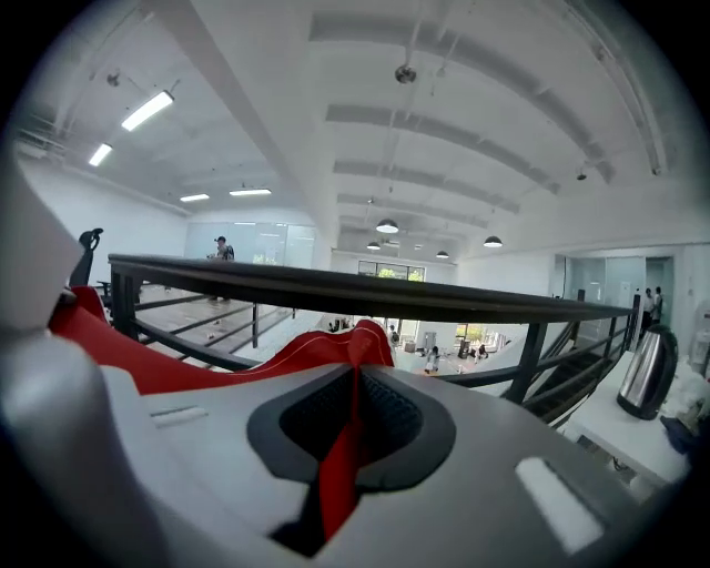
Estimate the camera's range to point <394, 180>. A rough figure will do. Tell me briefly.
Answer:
It's roughly 3.9 m from the lens.
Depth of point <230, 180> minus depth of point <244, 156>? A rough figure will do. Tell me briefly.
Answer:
Looks like 0.9 m.
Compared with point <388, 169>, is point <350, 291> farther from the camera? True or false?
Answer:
false
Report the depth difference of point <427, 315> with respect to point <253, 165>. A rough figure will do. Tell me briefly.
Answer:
Roughly -3.3 m.
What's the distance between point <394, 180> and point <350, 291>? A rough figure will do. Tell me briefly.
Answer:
Straight line: 4.6 m.
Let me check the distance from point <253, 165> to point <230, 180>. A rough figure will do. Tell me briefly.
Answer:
I'd say 1.3 m.
